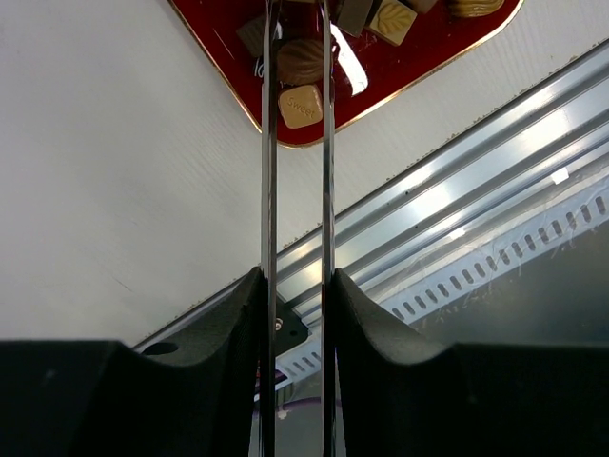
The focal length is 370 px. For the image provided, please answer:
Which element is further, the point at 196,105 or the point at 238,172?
the point at 238,172

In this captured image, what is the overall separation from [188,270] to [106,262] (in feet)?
0.215

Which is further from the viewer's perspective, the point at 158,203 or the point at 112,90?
the point at 158,203

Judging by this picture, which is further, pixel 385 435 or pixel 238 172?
pixel 238 172

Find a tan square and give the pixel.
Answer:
[300, 106]

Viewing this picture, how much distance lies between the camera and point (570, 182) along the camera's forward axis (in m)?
0.268

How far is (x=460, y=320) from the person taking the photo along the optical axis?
335 millimetres

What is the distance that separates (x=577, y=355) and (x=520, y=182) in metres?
0.273

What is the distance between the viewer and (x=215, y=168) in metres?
0.259

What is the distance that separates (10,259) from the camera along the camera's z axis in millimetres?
294

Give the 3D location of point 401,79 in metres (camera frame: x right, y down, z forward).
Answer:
(0.057, -0.090, 0.221)

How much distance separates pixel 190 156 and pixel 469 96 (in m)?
0.187

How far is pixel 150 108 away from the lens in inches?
9.32

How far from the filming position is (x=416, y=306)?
1.066 feet

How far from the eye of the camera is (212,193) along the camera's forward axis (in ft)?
0.882

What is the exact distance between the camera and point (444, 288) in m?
0.316

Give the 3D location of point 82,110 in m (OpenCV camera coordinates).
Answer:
(-0.143, -0.077, 0.236)

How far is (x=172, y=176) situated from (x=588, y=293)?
358 mm
